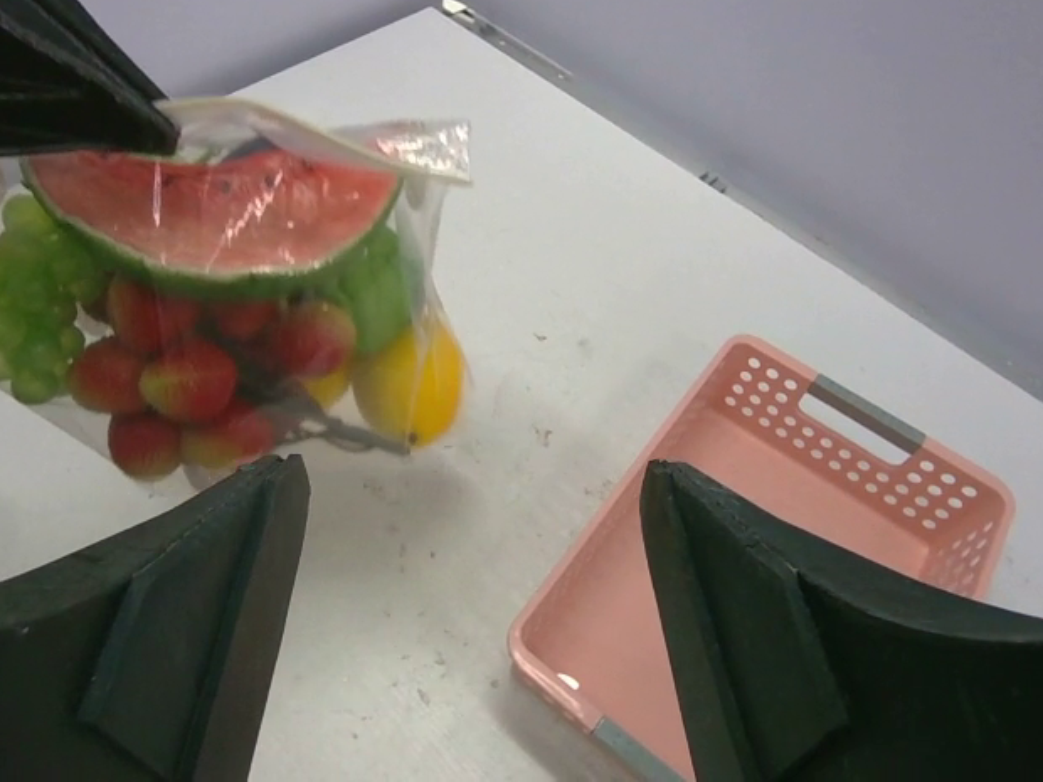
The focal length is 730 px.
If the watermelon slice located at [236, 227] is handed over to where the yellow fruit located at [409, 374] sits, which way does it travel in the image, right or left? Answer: Right.
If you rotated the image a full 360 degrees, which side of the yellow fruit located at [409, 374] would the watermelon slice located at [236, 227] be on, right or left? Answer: Left.
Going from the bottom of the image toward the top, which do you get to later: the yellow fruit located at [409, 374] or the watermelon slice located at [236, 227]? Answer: The watermelon slice.
